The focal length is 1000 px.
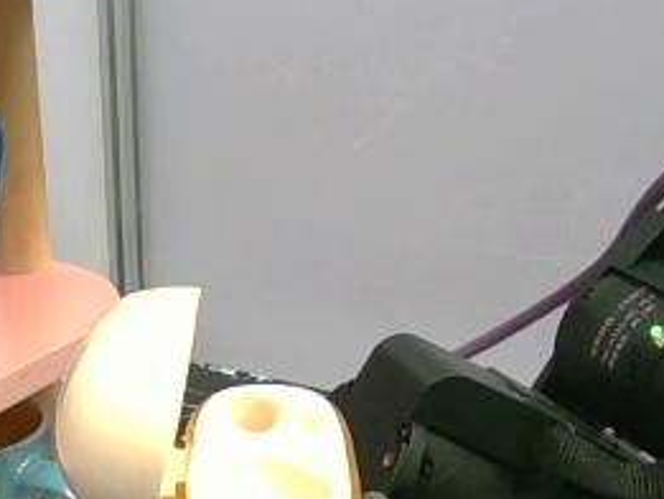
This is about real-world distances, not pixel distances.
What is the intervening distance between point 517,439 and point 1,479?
0.26 metres

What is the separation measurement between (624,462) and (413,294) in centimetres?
61.8

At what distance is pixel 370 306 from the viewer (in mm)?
926

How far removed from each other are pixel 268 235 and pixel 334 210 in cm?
7.7

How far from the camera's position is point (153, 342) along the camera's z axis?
11.3 centimetres

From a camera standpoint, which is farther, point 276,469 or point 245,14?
point 245,14

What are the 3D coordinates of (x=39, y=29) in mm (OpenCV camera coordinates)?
(-262, -194, 905)

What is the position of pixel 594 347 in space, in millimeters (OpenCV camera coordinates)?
(82, 31, 317)

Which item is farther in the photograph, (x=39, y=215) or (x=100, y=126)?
(x=100, y=126)

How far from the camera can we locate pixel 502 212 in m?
0.85

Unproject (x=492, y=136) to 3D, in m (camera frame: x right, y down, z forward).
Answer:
(0.130, -0.090, 0.843)

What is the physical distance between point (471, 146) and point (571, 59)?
10.3cm

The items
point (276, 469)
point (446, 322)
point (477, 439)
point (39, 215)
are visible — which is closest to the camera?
point (276, 469)

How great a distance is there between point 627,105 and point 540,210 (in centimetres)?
10.4

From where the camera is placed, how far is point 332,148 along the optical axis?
0.91m

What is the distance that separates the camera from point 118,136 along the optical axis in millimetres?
996

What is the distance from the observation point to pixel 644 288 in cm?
31.5

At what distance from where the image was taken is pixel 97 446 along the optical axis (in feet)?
0.35

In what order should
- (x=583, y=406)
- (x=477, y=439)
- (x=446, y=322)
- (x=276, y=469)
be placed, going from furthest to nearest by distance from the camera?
(x=446, y=322) > (x=583, y=406) > (x=477, y=439) > (x=276, y=469)

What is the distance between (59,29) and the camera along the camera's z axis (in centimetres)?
92.4

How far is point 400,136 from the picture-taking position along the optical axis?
0.88 m

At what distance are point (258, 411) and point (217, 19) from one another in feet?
2.77

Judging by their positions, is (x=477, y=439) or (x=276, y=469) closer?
(x=276, y=469)
